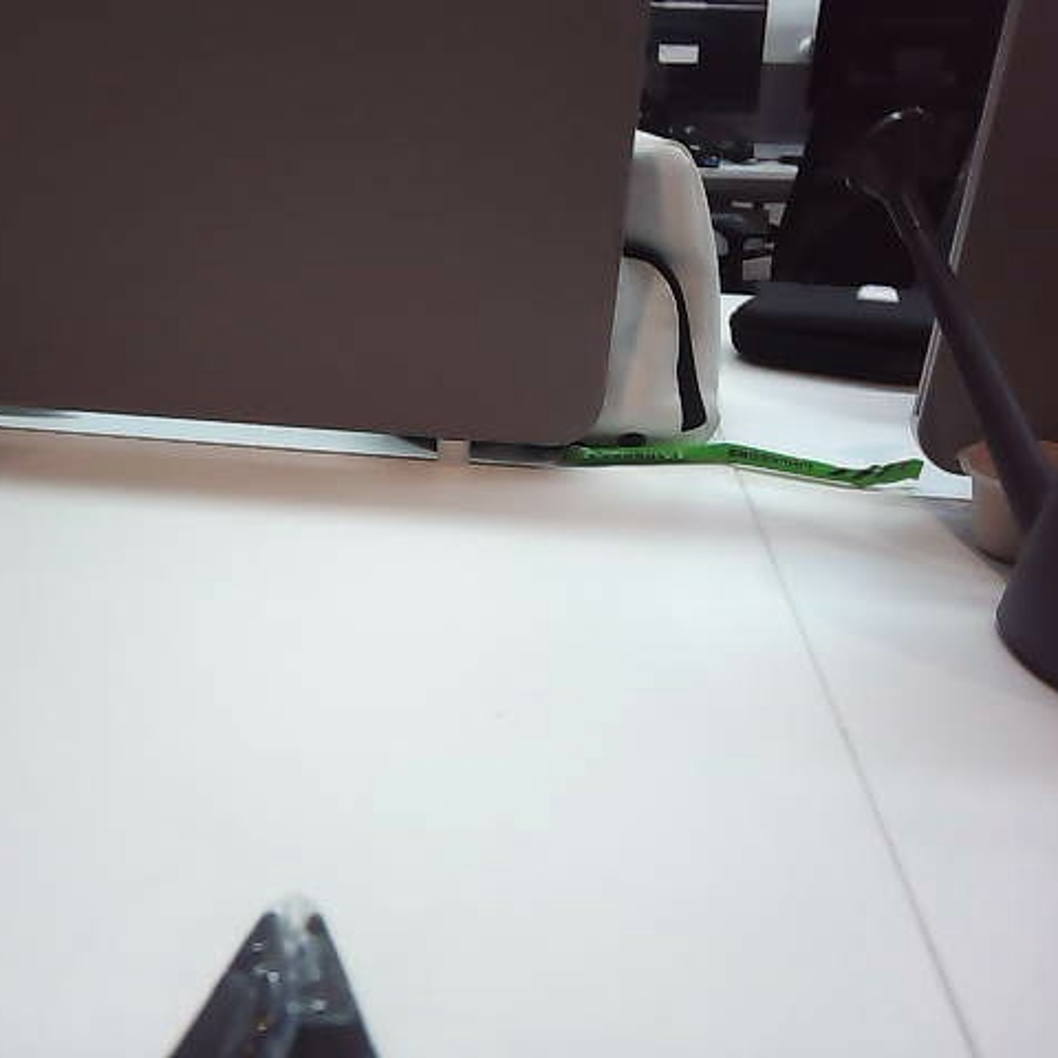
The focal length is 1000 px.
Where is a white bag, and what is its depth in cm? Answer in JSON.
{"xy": [664, 353], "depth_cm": 73.4}
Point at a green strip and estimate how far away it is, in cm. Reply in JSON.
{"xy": [580, 452], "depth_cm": 72.1}
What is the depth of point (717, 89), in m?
3.492
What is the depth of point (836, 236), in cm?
276.0
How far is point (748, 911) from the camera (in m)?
0.332
